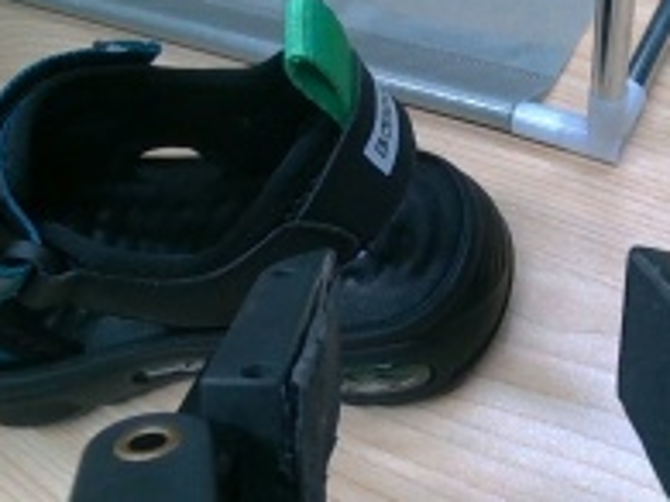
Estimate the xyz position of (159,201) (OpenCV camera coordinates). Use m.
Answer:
(-0.051, -0.015, 0.229)

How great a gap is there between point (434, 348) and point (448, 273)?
0.063 feet

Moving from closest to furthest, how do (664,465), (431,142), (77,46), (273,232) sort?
(664,465)
(273,232)
(431,142)
(77,46)

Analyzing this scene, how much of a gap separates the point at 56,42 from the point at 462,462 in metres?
0.251

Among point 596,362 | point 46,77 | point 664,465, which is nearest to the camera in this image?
point 664,465

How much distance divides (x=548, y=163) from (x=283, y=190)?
4.57 inches

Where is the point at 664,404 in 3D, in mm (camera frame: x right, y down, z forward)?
(39, 18, 85)

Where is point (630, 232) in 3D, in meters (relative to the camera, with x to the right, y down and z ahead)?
(0.087, -0.006, 0.211)

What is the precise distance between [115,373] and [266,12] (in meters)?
0.166

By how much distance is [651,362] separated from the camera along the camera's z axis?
8.9 centimetres

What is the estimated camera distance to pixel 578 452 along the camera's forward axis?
0.592 ft

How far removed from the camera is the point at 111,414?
0.725 ft

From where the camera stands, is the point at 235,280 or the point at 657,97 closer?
the point at 235,280

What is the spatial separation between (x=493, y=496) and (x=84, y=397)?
11.2 centimetres

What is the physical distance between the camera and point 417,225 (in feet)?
0.625

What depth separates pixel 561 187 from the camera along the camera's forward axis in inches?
8.87

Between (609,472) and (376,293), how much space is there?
72 millimetres

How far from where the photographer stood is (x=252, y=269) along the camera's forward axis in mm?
158

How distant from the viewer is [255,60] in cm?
29.2

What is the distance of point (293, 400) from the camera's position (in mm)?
73

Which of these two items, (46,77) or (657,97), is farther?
(657,97)

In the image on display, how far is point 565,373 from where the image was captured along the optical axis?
0.193 meters

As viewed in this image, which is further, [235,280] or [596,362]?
[596,362]
